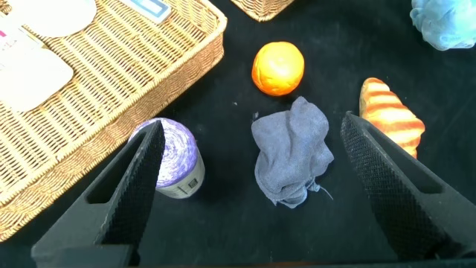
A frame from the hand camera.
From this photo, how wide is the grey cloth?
0.095 metres
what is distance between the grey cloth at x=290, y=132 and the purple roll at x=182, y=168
0.142 metres
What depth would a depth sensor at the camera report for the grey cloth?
0.288 metres
